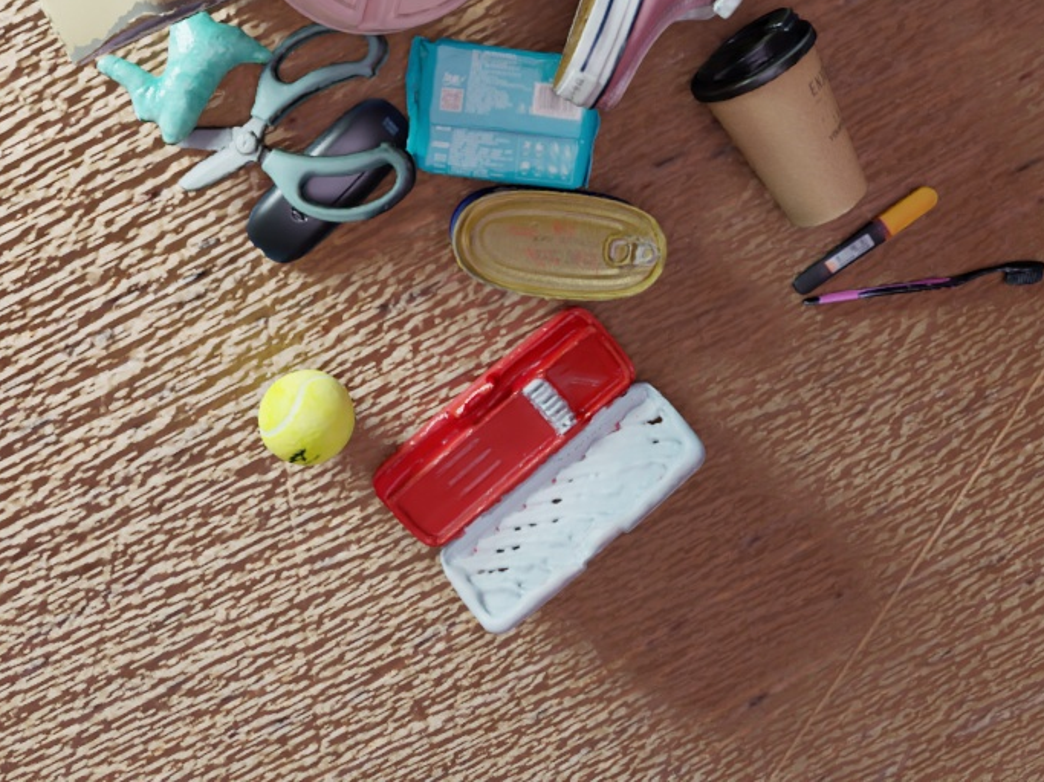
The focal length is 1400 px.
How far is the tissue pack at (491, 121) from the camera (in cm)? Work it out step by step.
Edges: (407, 114), (598, 114)
Actual span parallel to the image plane: about 13.0 cm
Span in the image = 598 - 407 = 191 px
Distance from the camera = focal length * actual span / span in the image = 1400 * 13.0 / 191 = 95.3 cm
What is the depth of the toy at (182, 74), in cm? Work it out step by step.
Edges: (138, 118), (236, 27)
Actual span parallel to the image plane: about 8.9 cm
Span in the image = sqrt((236 - 138)^2 + (118 - 27)^2) = 134 px
Distance from the camera = focal length * actual span / span in the image = 1400 * 8.9 / 134 = 93.0 cm
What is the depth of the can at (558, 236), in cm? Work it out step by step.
Edges: (450, 237), (667, 252)
Actual span parallel to the image plane: about 15.1 cm
Span in the image = sqrt((667 - 450)^2 + (252 - 237)^2) = 218 px
Distance from the camera = focal length * actual span / span in the image = 1400 * 15.1 / 218 = 97.0 cm
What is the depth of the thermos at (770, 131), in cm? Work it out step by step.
Edges: (730, 34), (860, 200)
Actual span parallel to the image plane: about 14.5 cm
Span in the image = sqrt((860 - 730)^2 + (200 - 34)^2) = 211 px
Distance from the camera = focal length * actual span / span in the image = 1400 * 14.5 / 211 = 96.2 cm
